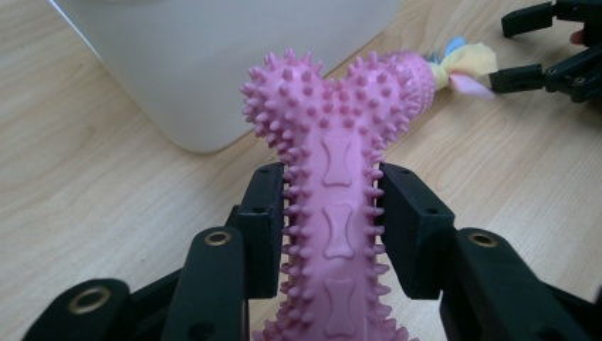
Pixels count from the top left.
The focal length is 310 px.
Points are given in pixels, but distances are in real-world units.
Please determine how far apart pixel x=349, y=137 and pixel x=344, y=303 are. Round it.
5 cm

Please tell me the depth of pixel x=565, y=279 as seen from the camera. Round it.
23 cm

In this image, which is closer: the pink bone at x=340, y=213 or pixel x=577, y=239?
The pink bone at x=340, y=213

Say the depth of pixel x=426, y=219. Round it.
7 cm

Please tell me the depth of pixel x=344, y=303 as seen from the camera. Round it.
7 cm

